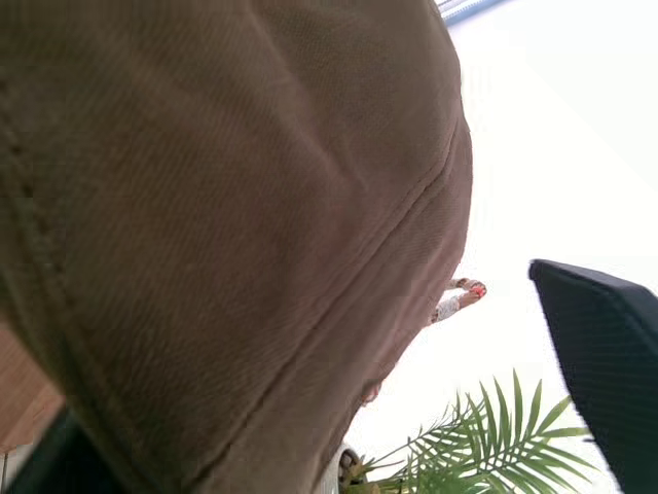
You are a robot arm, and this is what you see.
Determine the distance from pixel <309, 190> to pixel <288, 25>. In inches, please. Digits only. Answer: 1.6
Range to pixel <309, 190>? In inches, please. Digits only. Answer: 3.2
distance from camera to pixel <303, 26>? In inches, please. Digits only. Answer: 3.6
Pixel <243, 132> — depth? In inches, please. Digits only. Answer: 2.8
